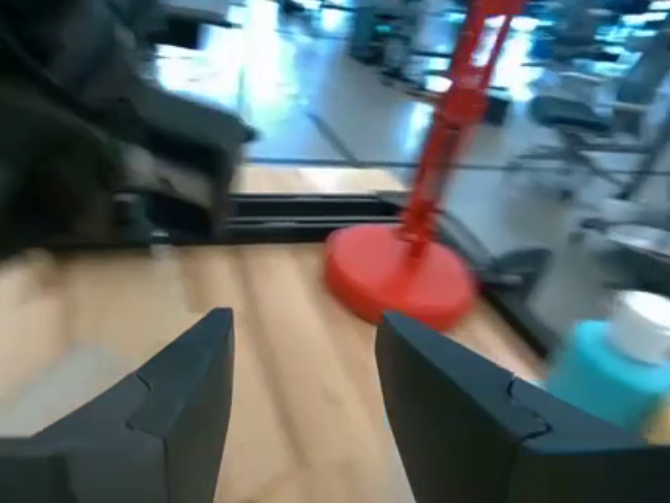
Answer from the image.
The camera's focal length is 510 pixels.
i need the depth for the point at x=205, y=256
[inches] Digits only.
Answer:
19.3
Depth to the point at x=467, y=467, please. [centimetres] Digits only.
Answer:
7.1
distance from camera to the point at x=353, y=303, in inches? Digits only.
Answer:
18.3
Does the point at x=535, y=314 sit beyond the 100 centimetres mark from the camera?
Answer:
no
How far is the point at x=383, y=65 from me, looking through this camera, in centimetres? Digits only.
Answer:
495.2
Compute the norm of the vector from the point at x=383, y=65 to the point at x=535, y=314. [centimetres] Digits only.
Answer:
481.1
